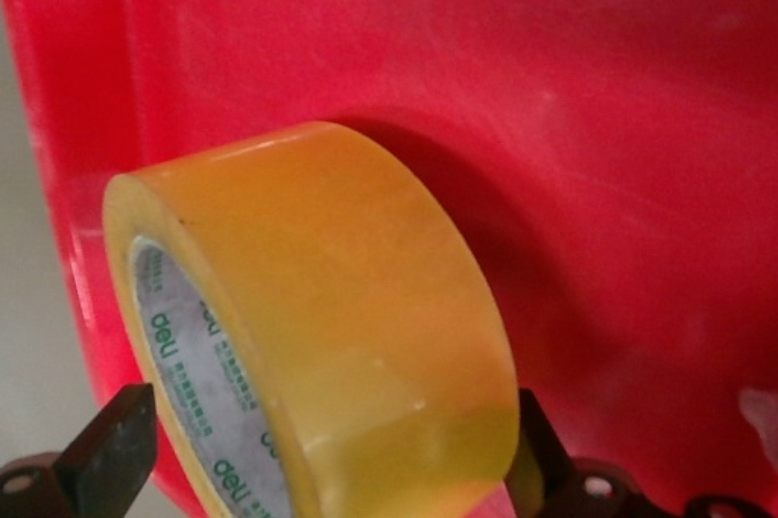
What's the sideways correction so the jaws line up with the plain red tray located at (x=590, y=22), in centimetres? Use signs: + is right. Answer: 5.1
Where do I need to move, side to side and up and down, to be pointing at the tape, in centimetres? Count right and down as positive. Answer: 0.0, -4.5
In the wrist camera, up or down from the end effector centerline, how far is the plain red tray, in centimetres? Use signs: + is down. Answer: -9.6
